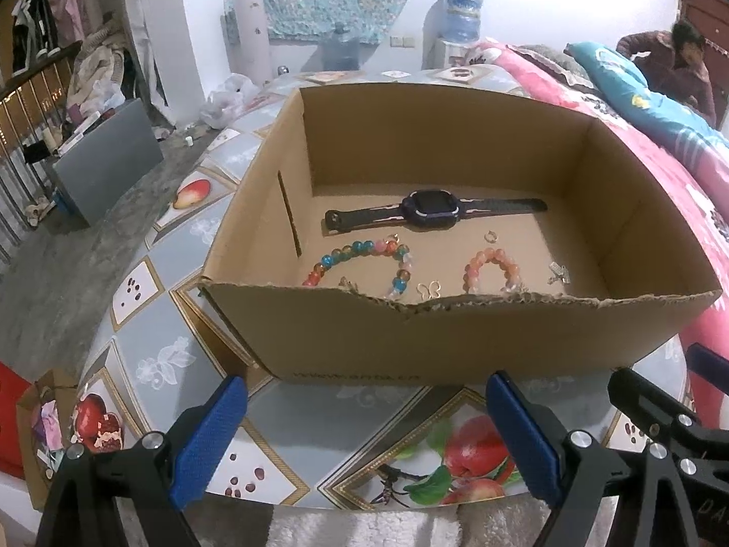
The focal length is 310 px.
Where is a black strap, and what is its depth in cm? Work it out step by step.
Position in the image: (344, 221)
Endpoints: (325, 222), (402, 215)
Size in the image = √((402 - 325)² + (222 - 215)²) = 77 px
Physical size ≈ 6.9 cm
Depth = focal length · physical size / size in the image = 310 · 6.9 / 77 = 27.8 cm
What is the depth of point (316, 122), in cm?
25.5
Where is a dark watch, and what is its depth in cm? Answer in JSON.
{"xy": [431, 207], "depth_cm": 27.1}
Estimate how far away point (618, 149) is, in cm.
19.8
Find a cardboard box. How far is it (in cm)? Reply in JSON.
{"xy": [341, 145], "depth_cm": 27.7}
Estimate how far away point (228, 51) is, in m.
1.457
